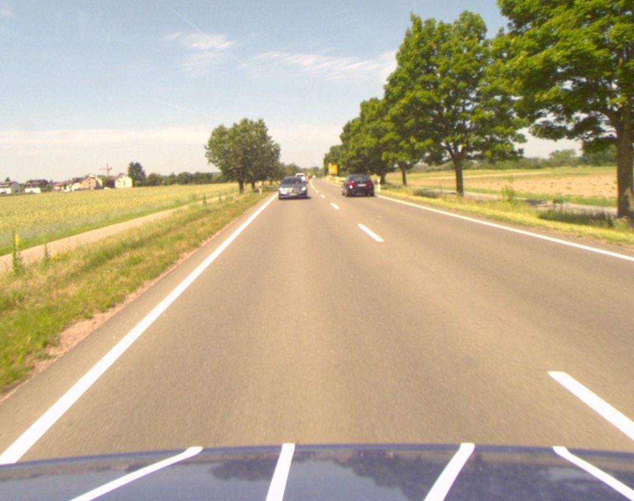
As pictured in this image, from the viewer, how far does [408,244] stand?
1212cm

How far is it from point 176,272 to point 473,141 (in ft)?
72.4

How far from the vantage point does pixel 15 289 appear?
853cm

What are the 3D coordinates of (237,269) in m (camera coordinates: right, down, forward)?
(-1.44, 0.33, 9.51)

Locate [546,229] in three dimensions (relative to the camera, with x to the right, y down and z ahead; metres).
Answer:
(5.97, -0.62, 14.29)

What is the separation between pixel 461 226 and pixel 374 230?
2640 mm

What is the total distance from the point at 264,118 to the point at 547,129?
1568 inches

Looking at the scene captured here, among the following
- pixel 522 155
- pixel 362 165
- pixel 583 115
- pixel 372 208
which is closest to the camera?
pixel 583 115

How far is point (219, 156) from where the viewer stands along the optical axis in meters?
51.1

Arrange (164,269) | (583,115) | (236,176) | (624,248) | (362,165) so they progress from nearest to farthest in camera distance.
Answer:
(164,269), (624,248), (583,115), (236,176), (362,165)

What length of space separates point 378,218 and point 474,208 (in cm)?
648

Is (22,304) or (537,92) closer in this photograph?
(22,304)

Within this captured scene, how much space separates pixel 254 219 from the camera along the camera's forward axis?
64.4ft

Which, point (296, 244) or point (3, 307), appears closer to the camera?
point (3, 307)

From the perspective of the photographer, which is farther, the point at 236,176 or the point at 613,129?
the point at 236,176

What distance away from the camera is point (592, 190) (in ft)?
136

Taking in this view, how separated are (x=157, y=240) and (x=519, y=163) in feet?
69.7

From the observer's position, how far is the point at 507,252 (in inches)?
425

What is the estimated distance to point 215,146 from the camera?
5156 cm

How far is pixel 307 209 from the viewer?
81.4ft

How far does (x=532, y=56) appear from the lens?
45.2 feet

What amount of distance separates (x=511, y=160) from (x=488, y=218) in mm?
12684

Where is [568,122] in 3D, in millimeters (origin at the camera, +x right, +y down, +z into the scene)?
(7051, -3645, 14978)
